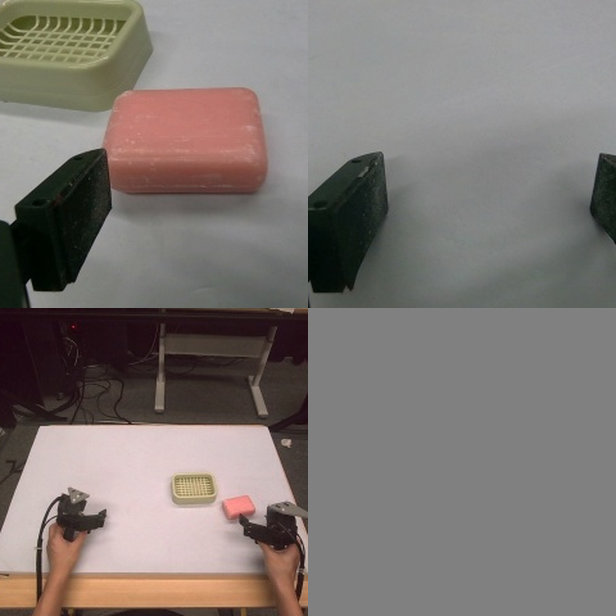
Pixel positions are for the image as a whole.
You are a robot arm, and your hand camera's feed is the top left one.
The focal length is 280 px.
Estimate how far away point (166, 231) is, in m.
0.133
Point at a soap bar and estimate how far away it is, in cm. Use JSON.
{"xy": [186, 139], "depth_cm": 12.7}
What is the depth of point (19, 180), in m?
0.156
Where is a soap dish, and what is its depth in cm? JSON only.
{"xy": [54, 51], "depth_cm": 20.4}
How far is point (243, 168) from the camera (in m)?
0.123
